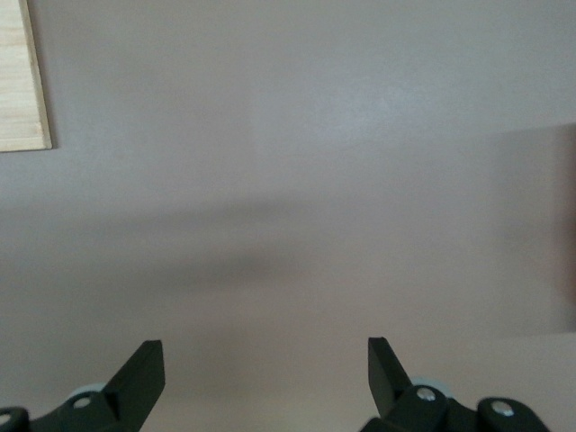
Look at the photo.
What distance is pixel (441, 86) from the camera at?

0.505 meters

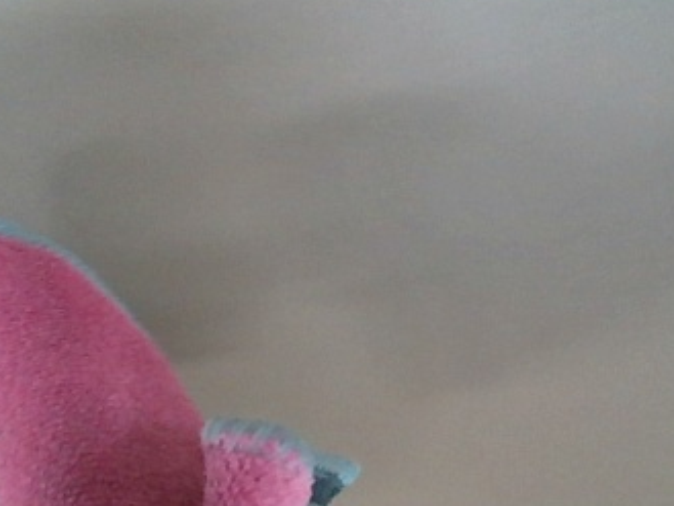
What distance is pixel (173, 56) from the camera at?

0.343 meters

